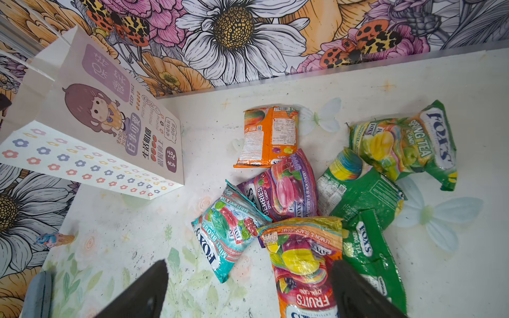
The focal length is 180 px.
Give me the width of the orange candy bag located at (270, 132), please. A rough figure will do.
The orange candy bag located at (270, 132) is approximately 0.11 meters in width.
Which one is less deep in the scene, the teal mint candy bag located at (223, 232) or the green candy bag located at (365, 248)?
Between the teal mint candy bag located at (223, 232) and the green candy bag located at (365, 248), the one closer to the camera is the green candy bag.
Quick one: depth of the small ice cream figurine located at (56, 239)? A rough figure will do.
Looking through the camera, the small ice cream figurine located at (56, 239) is about 0.50 meters away.
